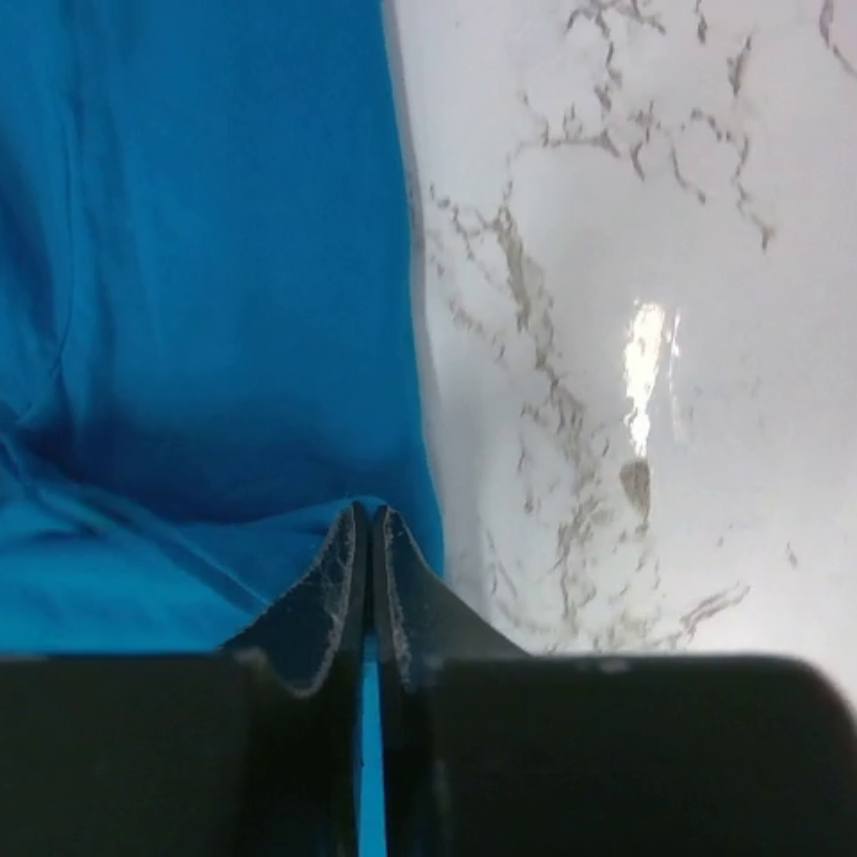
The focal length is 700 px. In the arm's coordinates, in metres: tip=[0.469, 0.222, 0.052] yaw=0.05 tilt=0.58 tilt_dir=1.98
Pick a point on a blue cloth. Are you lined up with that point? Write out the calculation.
Blue cloth: pixel (116, 356)
Going straight down, the gripper lands at: (399, 473)
Offset right in the image ≈ -0.075 m
Offset up in the image ≈ 0.028 m
Image right, in the arm's axes = (cos(yaw), sin(yaw)) = (cos(0.05), sin(0.05)) = (0.999, 0.050)
Image up, in the arm's axes = (-sin(yaw), cos(yaw)) = (-0.050, 0.999)
Move = offset right · image right + offset up · image up = -0.075 · (0.999, 0.050) + 0.028 · (-0.050, 0.999) = (-0.076, 0.024) m
Target = tip + move = (0.469, 0.222) + (-0.076, 0.024) = (0.393, 0.246) m
Length of the move = √((-0.076)² + 0.024²) = 0.080 m
Lined up (within 0.02 m)? 0.080 ≥ 0.02, so no
